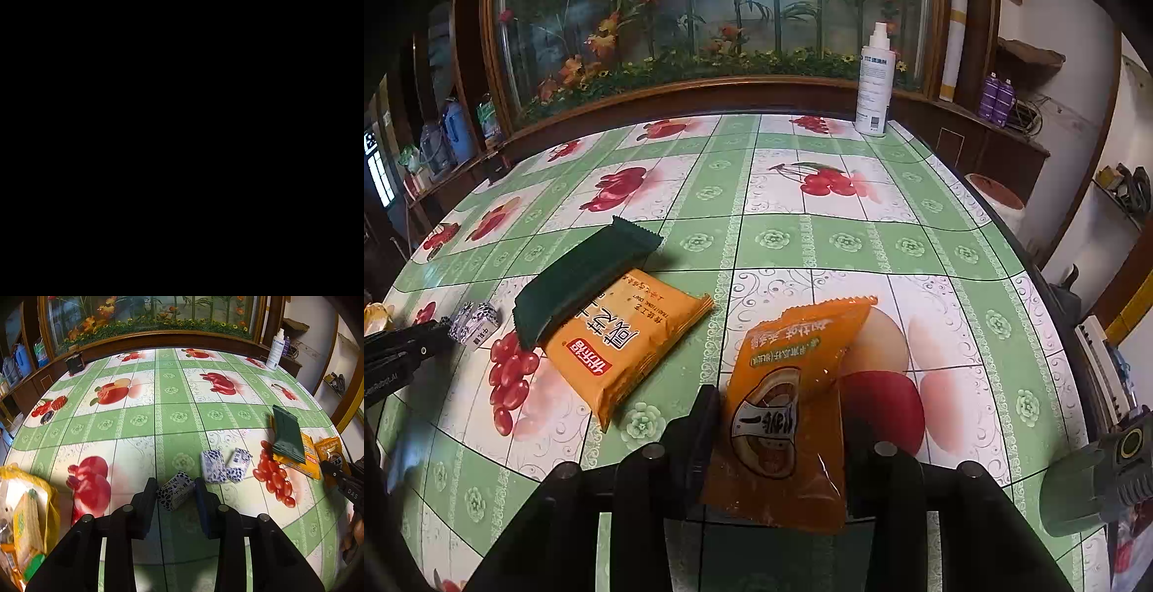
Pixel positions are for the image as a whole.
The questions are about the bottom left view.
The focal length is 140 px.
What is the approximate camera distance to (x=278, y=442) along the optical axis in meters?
0.13

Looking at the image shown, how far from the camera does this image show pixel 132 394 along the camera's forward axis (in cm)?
21.5

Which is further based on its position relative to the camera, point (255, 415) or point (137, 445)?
point (255, 415)

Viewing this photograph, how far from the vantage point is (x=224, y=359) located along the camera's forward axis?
34.4 centimetres

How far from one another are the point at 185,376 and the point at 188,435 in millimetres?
156

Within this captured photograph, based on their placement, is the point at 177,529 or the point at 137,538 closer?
the point at 137,538

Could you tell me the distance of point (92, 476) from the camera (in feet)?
0.42

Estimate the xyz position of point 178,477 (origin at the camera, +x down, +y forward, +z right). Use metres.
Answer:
(0.027, 0.118, 0.003)

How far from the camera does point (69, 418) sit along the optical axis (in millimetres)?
184

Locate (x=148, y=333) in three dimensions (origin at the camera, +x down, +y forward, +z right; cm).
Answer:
(-80.1, 75.1, -19.0)

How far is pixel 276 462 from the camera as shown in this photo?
14.2cm

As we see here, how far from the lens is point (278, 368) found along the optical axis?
1.211ft

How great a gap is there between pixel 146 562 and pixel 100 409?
0.21 metres

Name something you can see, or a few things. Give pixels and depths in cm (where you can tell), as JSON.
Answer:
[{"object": "yellow bag", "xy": [48, 496]}, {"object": "small blue-and-white wrapped candy", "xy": [175, 493], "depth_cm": 10.9}]

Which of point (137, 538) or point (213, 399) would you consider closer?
point (137, 538)

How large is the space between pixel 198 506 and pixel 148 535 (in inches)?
1.97

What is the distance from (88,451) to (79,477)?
36 mm

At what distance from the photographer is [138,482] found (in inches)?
5.07
